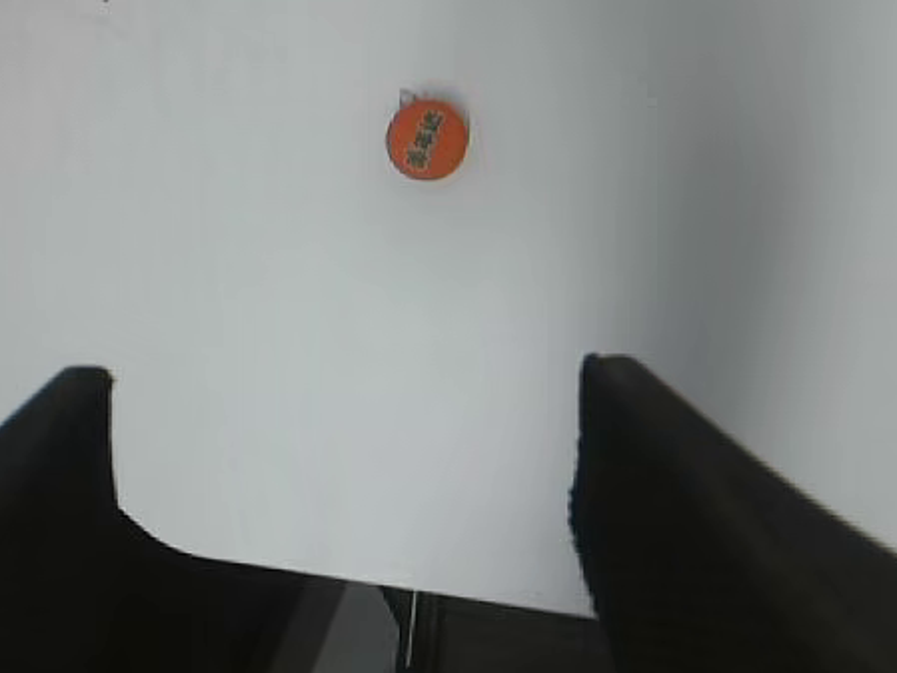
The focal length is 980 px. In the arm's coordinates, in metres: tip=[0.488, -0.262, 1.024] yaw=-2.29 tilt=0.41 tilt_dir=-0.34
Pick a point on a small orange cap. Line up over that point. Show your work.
Small orange cap: pixel (428, 130)
Spot straight below the gripper: (436, 268)
Offset right in the picture ≈ -0.003 m
Offset up in the picture ≈ 0.051 m
Picture right, in the arm's axes = (cos(yaw), sin(yaw)) = (cos(-2.29), sin(-2.29)) = (-0.659, -0.752)
Picture up, in the arm's axes = (-sin(yaw), cos(yaw)) = (0.752, -0.659)
Move = offset right × picture right + offset up × picture up = -0.003 × (-0.659, -0.752) + 0.051 × (0.752, -0.659) = (0.040, -0.031) m
Goal = tip + move = (0.488, -0.262) + (0.040, -0.031) = (0.528, -0.293) m
Distance to move = √(0.040² + (-0.031)²) = 0.051 m
Lined up already (within 0.02 m)? 0.051 ≥ 0.02, so no
